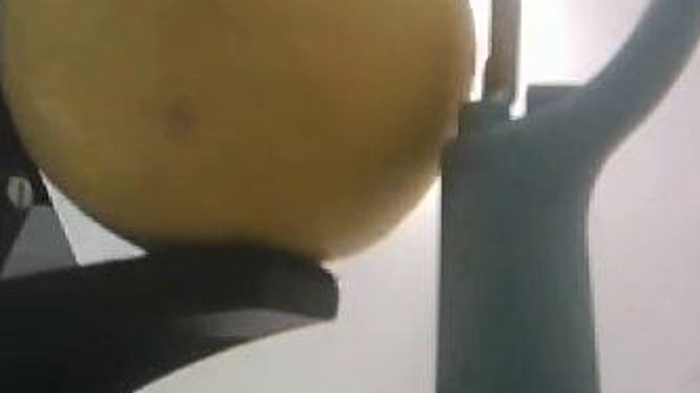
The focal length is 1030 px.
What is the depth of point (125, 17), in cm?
11.1
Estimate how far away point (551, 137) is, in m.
0.113
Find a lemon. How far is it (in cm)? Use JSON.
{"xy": [236, 51], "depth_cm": 11.1}
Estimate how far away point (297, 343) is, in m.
0.539
